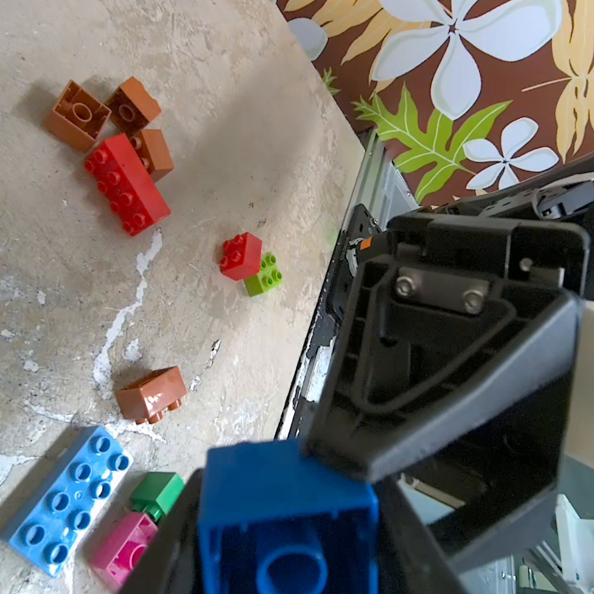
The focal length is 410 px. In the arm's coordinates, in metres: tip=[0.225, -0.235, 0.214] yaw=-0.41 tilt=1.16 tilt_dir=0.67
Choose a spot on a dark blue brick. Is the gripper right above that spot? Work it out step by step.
Dark blue brick: pixel (290, 531)
Spot straight below the gripper: (12, 484)
Error right in the picture: about -0.015 m, ignoring height (the point only appears right of the landing spot because of the viewpoint)
Error up in the picture: about -0.006 m
Picture right, in the arm's axes = (cos(yaw), sin(yaw)) = (cos(-0.41), sin(-0.41)) = (0.917, -0.399)
Picture up, in the arm's axes = (-sin(yaw), cos(yaw)) = (0.399, 0.917)
Move = error right * picture right + error up * picture up = -0.015 * (0.917, -0.399) + (-0.006) * (0.399, 0.917) = (-0.016, 0.000) m
Goal = tip + move = (0.225, -0.235) + (-0.016, 0.000) = (0.209, -0.235) m
Distance to move = sqrt((-0.016)^2 + 0.000^2) = 0.016 m
Lined up (within 0.02 m)? 0.016 < 0.02, so yes
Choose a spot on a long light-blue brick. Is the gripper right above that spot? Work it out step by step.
Long light-blue brick: pixel (68, 501)
Spot straight below the gripper: (12, 484)
Error right in the picture: about 0.022 m
Error up in the picture: about -0.008 m
Picture right, in the arm's axes = (cos(yaw), sin(yaw)) = (cos(-0.41), sin(-0.41)) = (0.917, -0.399)
Picture up, in the arm's axes = (-sin(yaw), cos(yaw)) = (0.399, 0.917)
Move = error right * picture right + error up * picture up = 0.022 * (0.917, -0.399) + (-0.008) * (0.399, 0.917) = (0.017, -0.016) m
Goal = tip + move = (0.225, -0.235) + (0.017, -0.016) = (0.242, -0.251) m
Distance to move = sqrt(0.017^2 + (-0.016)^2) = 0.023 m
Lined up (within 0.02 m)? 0.023 >= 0.02, so no
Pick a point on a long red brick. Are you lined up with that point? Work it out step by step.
Long red brick: pixel (128, 194)
Spot straight below the gripper: (12, 484)
Error right in the picture: about 0.017 m
Error up in the picture: about 0.172 m
Picture right, in the arm's axes = (cos(yaw), sin(yaw)) = (cos(-0.41), sin(-0.41)) = (0.917, -0.399)
Picture up, in the arm's axes = (-sin(yaw), cos(yaw)) = (0.399, 0.917)
Move = error right * picture right + error up * picture up = 0.017 * (0.917, -0.399) + 0.172 * (0.399, 0.917) = (0.084, 0.151) m
Goal = tip + move = (0.225, -0.235) + (0.084, 0.151) = (0.309, -0.084) m
Distance to move = sqrt(0.084^2 + 0.151^2) = 0.173 m
Lined up (within 0.02 m)? 0.173 >= 0.02, so no
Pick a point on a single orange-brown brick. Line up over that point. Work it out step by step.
Single orange-brown brick: pixel (153, 396)
Spot straight below the gripper: (12, 484)
Error right in the picture: about 0.058 m
Error up in the picture: about 0.047 m
Picture right, in the arm's axes = (cos(yaw), sin(yaw)) = (cos(-0.41), sin(-0.41)) = (0.917, -0.399)
Picture up, in the arm's axes = (-sin(yaw), cos(yaw)) = (0.399, 0.917)
Move = error right * picture right + error up * picture up = 0.058 * (0.917, -0.399) + 0.047 * (0.399, 0.917) = (0.072, 0.020) m
Goal = tip + move = (0.225, -0.235) + (0.072, 0.020) = (0.297, -0.215) m
Distance to move = sqrt(0.072^2 + 0.020^2) = 0.075 m
Lined up before the move (within 0.02 m)? 0.075 >= 0.02, so no
